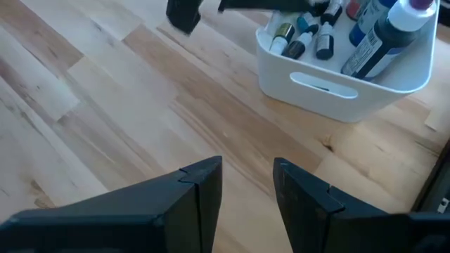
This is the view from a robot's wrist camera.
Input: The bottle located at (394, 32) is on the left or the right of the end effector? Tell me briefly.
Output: Should be right.
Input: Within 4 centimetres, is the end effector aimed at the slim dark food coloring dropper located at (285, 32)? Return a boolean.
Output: False
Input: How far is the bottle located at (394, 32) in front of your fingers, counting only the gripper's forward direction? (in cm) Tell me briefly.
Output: 10.2 centimetres from the fingertips.
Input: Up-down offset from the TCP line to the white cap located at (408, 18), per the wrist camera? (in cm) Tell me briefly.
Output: Target offset 7.3 centimetres up.
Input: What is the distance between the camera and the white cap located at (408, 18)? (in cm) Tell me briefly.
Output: Depth: 17.2 centimetres.
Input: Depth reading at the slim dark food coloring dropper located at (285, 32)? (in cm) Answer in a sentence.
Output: It's roughly 26.1 centimetres from the lens.
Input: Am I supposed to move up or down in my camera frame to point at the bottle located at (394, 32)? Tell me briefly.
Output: Up from the camera's view.
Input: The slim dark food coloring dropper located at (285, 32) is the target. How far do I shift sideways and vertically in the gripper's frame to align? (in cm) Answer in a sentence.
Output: Move the gripper 5.3 centimetres right and 6.6 centimetres up.
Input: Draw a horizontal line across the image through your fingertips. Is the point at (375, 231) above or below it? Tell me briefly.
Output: In the image, the point at (375, 231) is below the fingertips.
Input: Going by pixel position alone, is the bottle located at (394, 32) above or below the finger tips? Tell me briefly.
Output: The bottle located at (394, 32) appears above the finger tips in the photo.
